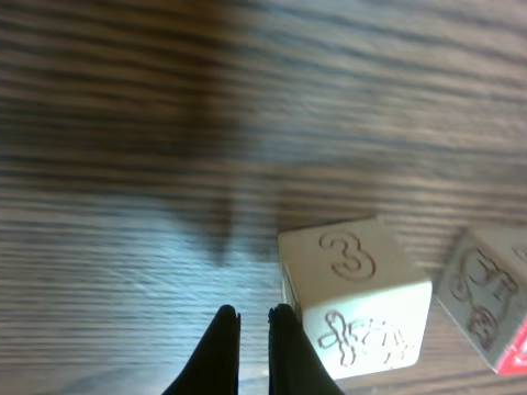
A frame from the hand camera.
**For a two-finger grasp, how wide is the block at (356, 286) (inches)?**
About 1.3 in

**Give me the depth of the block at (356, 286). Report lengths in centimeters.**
About 8.6 cm

